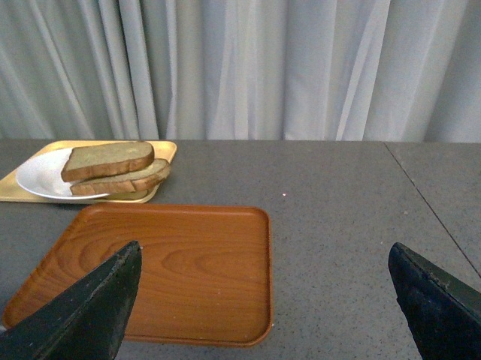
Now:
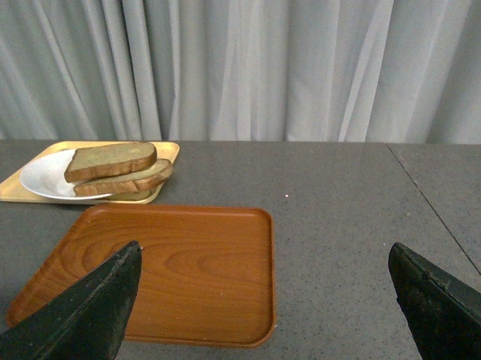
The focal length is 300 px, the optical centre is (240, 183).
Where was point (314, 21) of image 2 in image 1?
[311, 19]
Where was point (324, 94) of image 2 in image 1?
[321, 92]
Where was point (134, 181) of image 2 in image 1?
[131, 181]
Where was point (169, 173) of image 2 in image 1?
[167, 173]
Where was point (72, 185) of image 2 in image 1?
[69, 185]
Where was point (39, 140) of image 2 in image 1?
[36, 140]
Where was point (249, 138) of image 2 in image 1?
[246, 137]
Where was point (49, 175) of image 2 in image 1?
[45, 175]
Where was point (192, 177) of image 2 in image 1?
[190, 176]
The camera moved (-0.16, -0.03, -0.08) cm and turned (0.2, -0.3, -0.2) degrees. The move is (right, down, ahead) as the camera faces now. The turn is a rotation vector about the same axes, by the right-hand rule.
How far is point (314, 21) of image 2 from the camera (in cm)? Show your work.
In image 1: (311, 19)
Lens distortion: small
With the camera's turn undone = (311, 19) rotated by (-0.2, 0.3, 0.2) degrees = (313, 20)
Disparity in x = 313 - 314 = -1 px, too small to triangulate
Estimated depth: about 55.1 cm
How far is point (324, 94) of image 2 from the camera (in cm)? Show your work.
In image 1: (321, 92)
Lens distortion: small
With the camera's turn undone = (321, 92) rotated by (-0.2, 0.3, 0.2) degrees = (323, 93)
Disparity in x = 323 - 324 = -1 px, too small to triangulate
Estimated depth: about 62.6 cm
